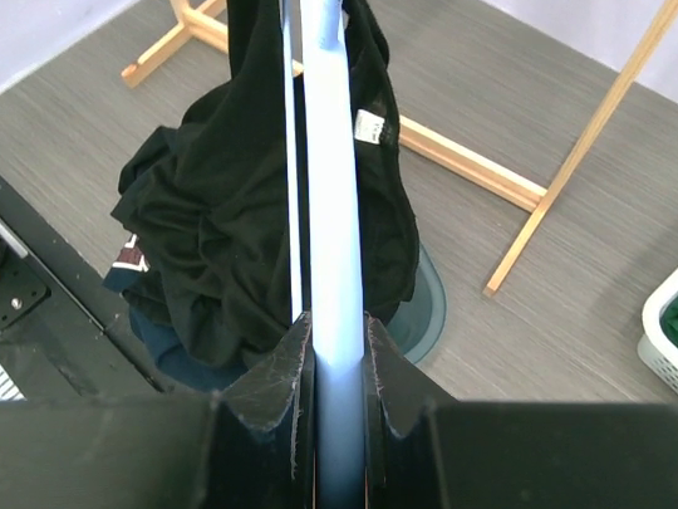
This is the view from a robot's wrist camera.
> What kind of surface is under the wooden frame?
A grey, wood-look floor
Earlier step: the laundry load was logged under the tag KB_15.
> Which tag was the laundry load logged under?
The laundry load was logged under the tag KB_15.
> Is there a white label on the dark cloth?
Yes, there is a white label on the dark cloth.
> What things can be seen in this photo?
Dark clothes, a rounded grey-blue container, a wooden frame, part of a white basket, a pale blue bar and a dark gripper are in view.
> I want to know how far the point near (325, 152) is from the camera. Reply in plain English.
The depth of the point near (325, 152) is 0.118 m.
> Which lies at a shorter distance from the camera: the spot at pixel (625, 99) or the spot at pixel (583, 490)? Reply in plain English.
The nearer to the camera, of the spot at pixel (625, 99) and the spot at pixel (583, 490), is the spot at pixel (583, 490).
